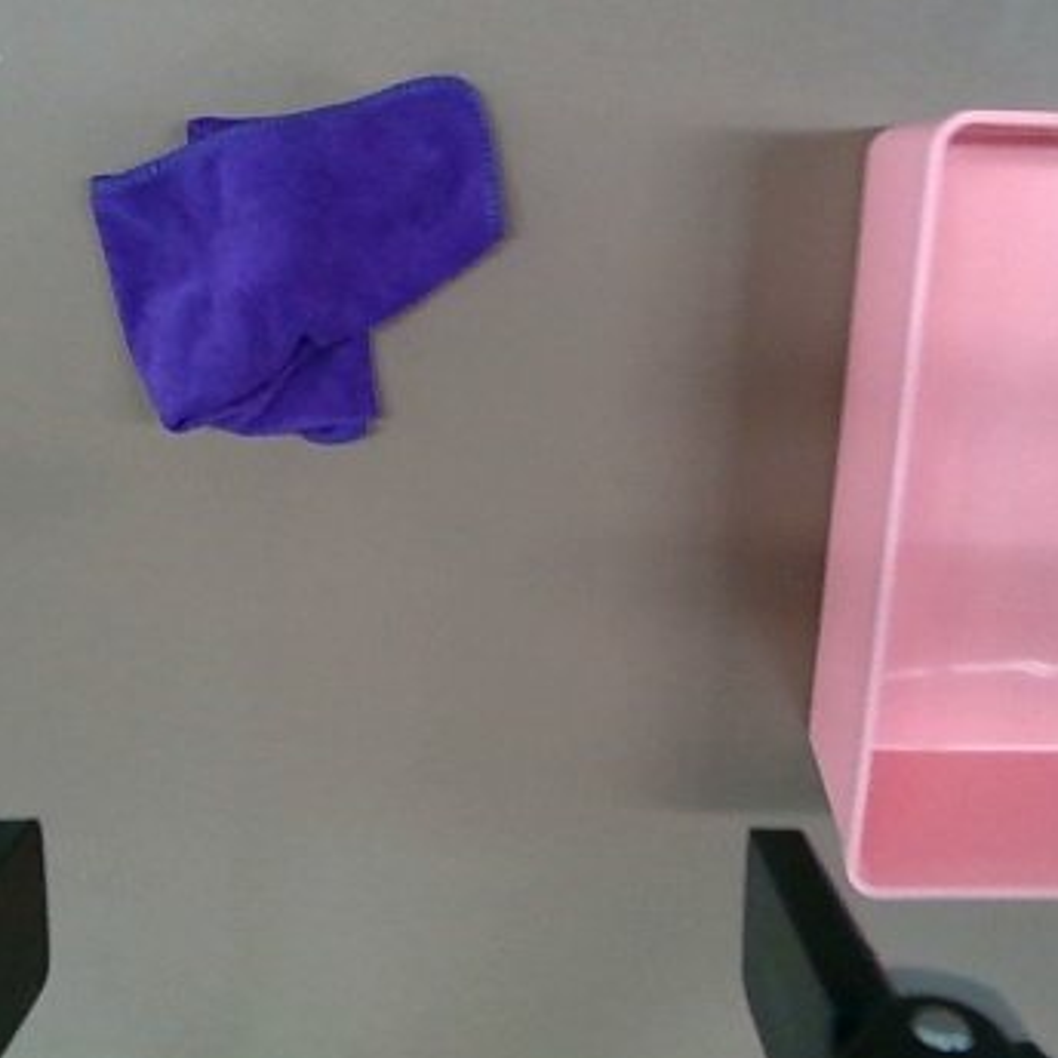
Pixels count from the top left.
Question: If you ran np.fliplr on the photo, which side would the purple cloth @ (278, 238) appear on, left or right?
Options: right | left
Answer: right

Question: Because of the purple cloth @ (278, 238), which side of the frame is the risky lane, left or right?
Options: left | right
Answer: left

